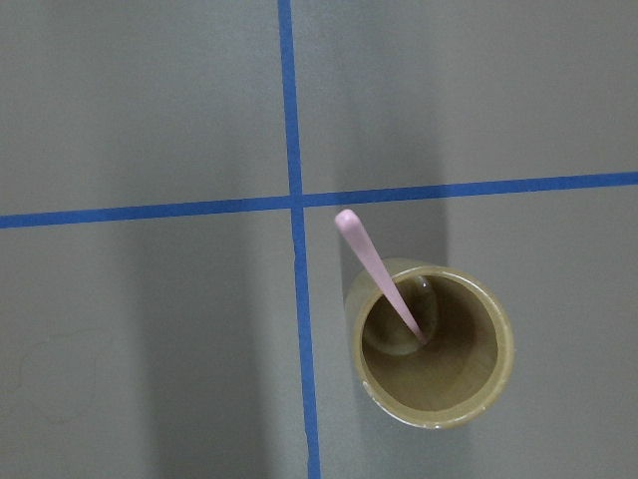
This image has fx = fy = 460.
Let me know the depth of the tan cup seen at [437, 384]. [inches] about 10.8 in
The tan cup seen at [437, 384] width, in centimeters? about 7.9 cm
